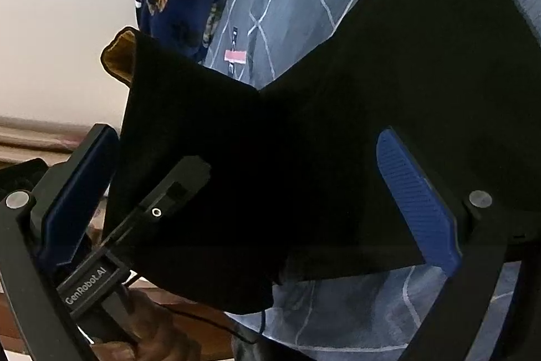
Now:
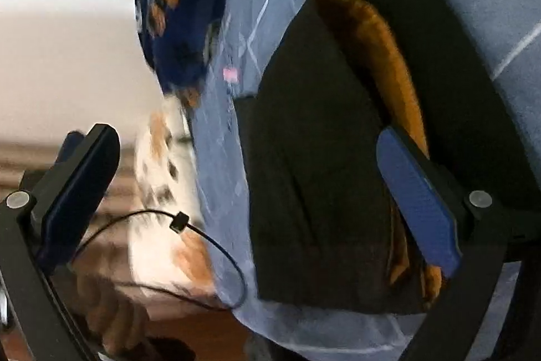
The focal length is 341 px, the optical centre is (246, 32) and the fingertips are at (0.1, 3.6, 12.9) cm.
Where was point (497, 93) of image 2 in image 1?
out of view
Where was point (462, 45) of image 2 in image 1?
[514, 14]
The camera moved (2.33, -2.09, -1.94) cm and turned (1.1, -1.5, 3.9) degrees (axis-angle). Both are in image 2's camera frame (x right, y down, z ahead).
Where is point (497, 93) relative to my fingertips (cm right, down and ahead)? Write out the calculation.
Same point in image 1: out of view, so can't triangulate
Estimated depth ≈ 11.8 cm
Right of the camera ≈ 11.0 cm
Down from the camera ≈ 2.7 cm
Offset = (right, down, depth) − fingertips = (11.0, 2.7, 11.8) − (0.1, 3.6, 12.9) = (10.9, -0.9, -1.1) cm
If I closed now, would that point be between the fingertips? no
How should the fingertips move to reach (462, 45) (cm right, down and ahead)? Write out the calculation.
Same point in image 1: (514, 14)
Lens distortion: too large to triangulate
Estimated depth ≈ 14.0 cm
Right of the camera ≈ 10.3 cm
Down from the camera ≈ 0.6 cm
Offset = (right, down, depth) − fingertips = (10.3, 0.6, 14.0) − (0.1, 3.6, 12.9) = (10.2, -3.0, 1.1) cm
If I closed now, would that point be between the fingertips? no
